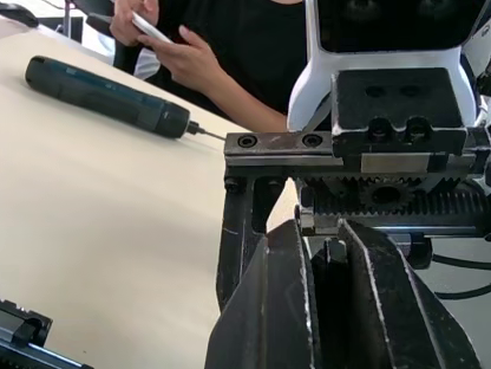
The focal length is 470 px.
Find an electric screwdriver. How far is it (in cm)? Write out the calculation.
Pixel: (107, 101)
Opposite edges: (119, 120), (131, 87)
Apparent size = √((131 − 119)² + (120 − 87)²) = 35 px
Physical size ≈ 3.8 cm
Depth = focal length × physical size / apparent size = 470 × 3.8 / 35 = 51.0 cm
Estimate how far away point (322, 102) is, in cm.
14.5
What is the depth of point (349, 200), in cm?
14.3
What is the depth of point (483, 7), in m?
0.116
